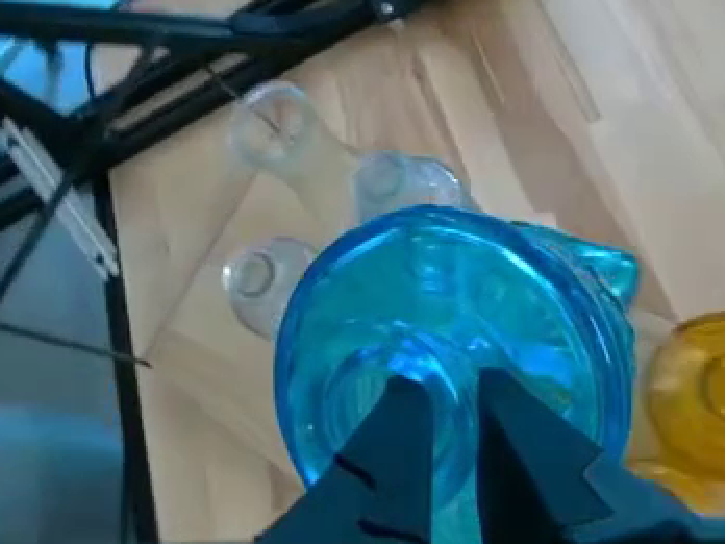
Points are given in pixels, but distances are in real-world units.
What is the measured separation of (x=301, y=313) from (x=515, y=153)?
1.274 ft

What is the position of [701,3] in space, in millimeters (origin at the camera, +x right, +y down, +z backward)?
(232, -184, -457)

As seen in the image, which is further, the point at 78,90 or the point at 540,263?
the point at 78,90

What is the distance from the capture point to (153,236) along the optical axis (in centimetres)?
60.7

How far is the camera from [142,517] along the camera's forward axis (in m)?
0.531

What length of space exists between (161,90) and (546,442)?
2.086 feet

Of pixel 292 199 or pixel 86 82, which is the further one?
pixel 86 82

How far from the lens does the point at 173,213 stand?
603mm

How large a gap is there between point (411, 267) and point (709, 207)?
367mm

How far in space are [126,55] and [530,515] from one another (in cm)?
70.6

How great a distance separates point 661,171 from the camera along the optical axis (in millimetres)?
437

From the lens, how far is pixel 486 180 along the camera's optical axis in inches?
19.19

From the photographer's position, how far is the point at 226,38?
551 mm

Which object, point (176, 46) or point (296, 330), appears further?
point (176, 46)

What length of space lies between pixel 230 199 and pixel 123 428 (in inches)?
8.27

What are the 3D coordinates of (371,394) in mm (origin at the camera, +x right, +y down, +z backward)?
(2, 21, -113)

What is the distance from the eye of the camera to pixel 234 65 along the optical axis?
605 mm

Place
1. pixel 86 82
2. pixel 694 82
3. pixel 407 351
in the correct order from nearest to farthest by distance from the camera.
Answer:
pixel 407 351, pixel 694 82, pixel 86 82

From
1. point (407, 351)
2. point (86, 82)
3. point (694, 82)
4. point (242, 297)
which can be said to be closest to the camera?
point (407, 351)

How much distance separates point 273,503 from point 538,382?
41.4cm

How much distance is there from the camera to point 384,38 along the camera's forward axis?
0.563m

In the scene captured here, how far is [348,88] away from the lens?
0.564m

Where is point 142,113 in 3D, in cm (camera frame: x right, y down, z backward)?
(-20.7, -14.9, -64.8)
